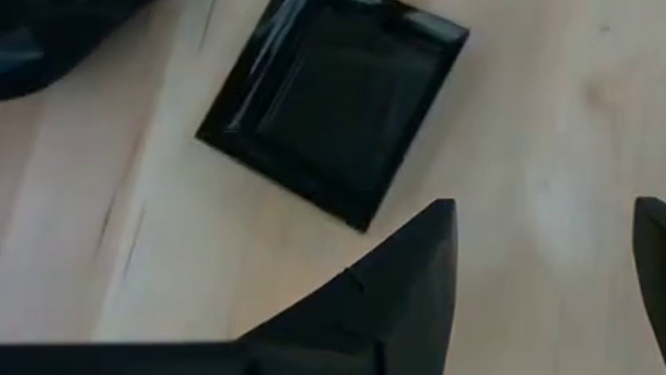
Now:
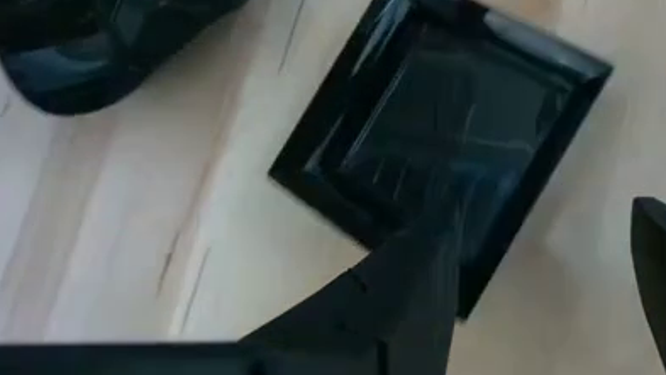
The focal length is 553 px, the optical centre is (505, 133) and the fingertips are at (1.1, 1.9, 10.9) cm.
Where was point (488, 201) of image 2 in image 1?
[378, 144]
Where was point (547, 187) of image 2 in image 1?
[420, 130]
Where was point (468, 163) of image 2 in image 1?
[363, 117]
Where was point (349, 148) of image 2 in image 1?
[266, 110]
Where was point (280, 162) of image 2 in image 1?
[205, 126]
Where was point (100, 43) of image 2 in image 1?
[25, 36]
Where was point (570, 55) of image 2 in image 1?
[439, 24]
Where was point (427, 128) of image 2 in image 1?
[329, 91]
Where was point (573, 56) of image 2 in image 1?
[442, 25]
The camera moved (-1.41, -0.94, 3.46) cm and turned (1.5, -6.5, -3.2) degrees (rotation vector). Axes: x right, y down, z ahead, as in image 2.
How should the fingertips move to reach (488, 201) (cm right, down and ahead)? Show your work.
In image 1: (378, 144)
Lens distortion: small
Without the rotation = (378, 144) rotated by (-1.5, 6.5, 3.2) degrees = (442, 153)
Shift in y = 153 - 201 = -48 px
Pixels from centre = 153 - 133 = 20 px
Depth = (focal length × move down - pixels from centre × move ahead) / shift = (553 × (-0.94) - 20 × 3.46) / (-48) = (-519.82 - 69.2) / (-48) = -589.02 / (-48) = 12.3 cm
Right of the camera = (x - centre x) × depth / focal length = (488 - 505) × 12.3 / 553 = -0.4 cm
Down from the camera = (y - centre y) × depth / focal length = (201 - 133) × 12.3 / 553 = 1.5 cm
Offset = (right, down, depth) - fingertips = (-0.4, 1.5, 12.3) - (1.1, 1.9, 10.9) = (-1.5, -0.4, 1.4) cm
Would the fingertips close on that exact spot? maybe
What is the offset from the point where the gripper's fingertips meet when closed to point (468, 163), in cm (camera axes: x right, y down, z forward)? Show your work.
In image 1: (363, 117)
Lens distortion: small
Without the rotation = (363, 117) rotated by (-1.5, 6.5, 3.2) degrees = (429, 126)
Shift in x = 429 - 468 = -39 px
Pixels from centre = 429 - 505 = -76 px
Depth = (focal length × move right - pixels from centre × move ahead) / shift = (553 × (-1.41) - (-76) × 3.46) / (-39) = (-779.73 - (-262.96)) / (-39) = -516.77 / (-39) = 13.3 cm
Right of the camera = (x - centre x) × depth / focal length = (468 - 505) × 13.3 / 553 = -0.9 cm
Down from the camera = (y - centre y) × depth / focal length = (163 - 133) × 13.3 / 553 = 0.7 cm
Offset = (right, down, depth) - fingertips = (-0.9, 0.7, 13.3) - (1.1, 1.9, 10.9) = (-2.0, -1.2, 2.4) cm
Would the fingertips close on that exact spot? no
